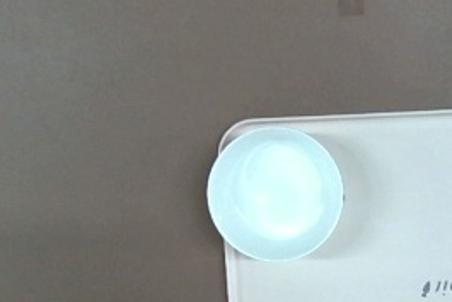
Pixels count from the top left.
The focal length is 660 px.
<question>What's the distance between the tray at (437, 222) and the bowl at (277, 190)? Give it in mm. Roughly is fine. Use a full sentence.</question>
<answer>The real-world distance between the tray and the bowl is approximately 158 millimeters.</answer>
<question>How wide does the bowl measure? Give it in mm. Roughly is fine. Use a full sentence.</question>
<answer>In reality, the bowl is 120 millimeters wide.</answer>
<question>At what distance from the camera does the bowl appear? Give it in mm. Roughly is fine. Use a full sentence.</question>
<answer>Seen from the camera, the bowl lies at a depth of 615 millimeters.</answer>
